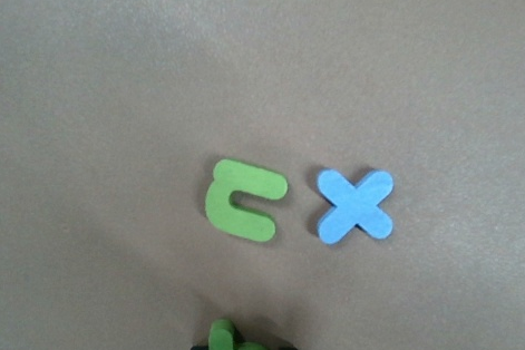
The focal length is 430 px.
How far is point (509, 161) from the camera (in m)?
0.14
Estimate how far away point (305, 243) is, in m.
0.15
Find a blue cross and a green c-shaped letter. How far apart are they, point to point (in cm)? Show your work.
Blue cross: at (357, 202), depth ≈ 14.0 cm
Green c-shaped letter: at (235, 176), depth ≈ 13.8 cm
Difference in the image plane ≈ 4.0 cm
Depth difference = 14.0 - 13.8 = 0.2 cm
Total distance = √(difference in the image plane² + depth difference²) = √(4.0² + 0.2²) = 4.0 cm
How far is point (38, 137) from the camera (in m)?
0.14
